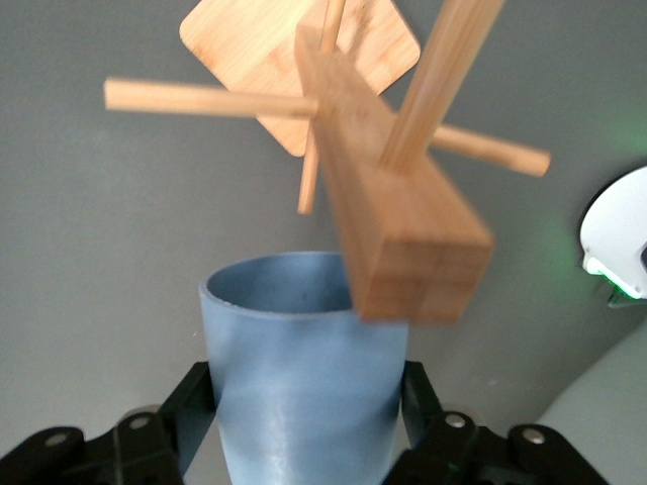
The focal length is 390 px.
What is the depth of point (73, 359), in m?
0.57
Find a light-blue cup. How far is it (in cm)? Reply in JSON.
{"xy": [306, 376], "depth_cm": 11.3}
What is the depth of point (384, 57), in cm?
36.1
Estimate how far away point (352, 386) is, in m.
0.12
